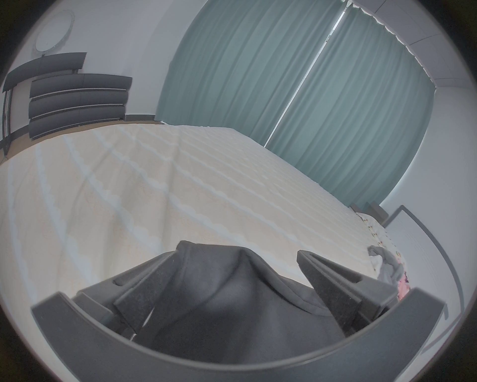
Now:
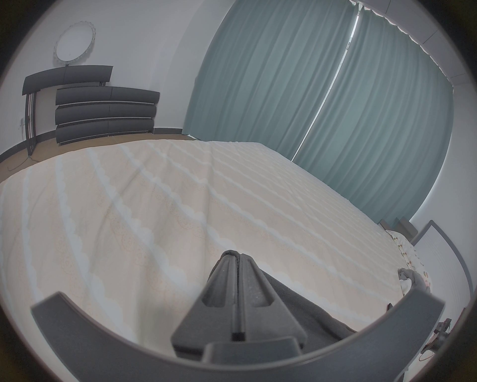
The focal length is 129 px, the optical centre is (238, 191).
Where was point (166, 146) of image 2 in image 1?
[136, 130]
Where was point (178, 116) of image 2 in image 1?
[150, 102]
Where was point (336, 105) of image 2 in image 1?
[310, 93]
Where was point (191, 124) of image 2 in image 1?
[164, 110]
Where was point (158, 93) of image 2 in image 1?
[130, 78]
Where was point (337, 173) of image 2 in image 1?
[308, 158]
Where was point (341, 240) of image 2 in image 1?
[304, 214]
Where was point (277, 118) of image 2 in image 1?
[250, 104]
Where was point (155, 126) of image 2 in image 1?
[126, 113]
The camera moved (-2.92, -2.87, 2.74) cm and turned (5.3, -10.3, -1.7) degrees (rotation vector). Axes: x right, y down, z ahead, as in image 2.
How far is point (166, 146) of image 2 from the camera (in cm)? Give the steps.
In image 1: (136, 130)
Lens distortion: too large to triangulate
Depth ≈ 33.0 cm
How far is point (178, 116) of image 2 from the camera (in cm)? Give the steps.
In image 1: (150, 102)
Lens distortion: too large to triangulate
Depth ≈ 165.0 cm
